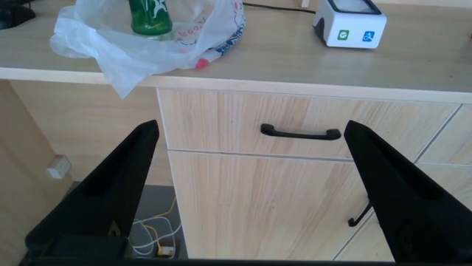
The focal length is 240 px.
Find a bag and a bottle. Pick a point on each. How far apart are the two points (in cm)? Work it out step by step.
Bag: pixel (94, 34), depth ≈ 26.3 cm
Bottle: pixel (151, 24), depth ≈ 38.3 cm
Difference across the image ≈ 6.9 cm
Depth difference = 38.3 - 26.3 = 12.0 cm
Total distance = √(difference across the image² + depth difference²) = √(6.9² + 12.0²) = 13.8 cm
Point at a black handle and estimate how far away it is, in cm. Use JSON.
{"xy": [333, 135], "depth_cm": 38.5}
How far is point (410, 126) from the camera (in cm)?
38.3
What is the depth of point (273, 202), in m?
0.53
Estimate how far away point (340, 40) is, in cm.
42.3
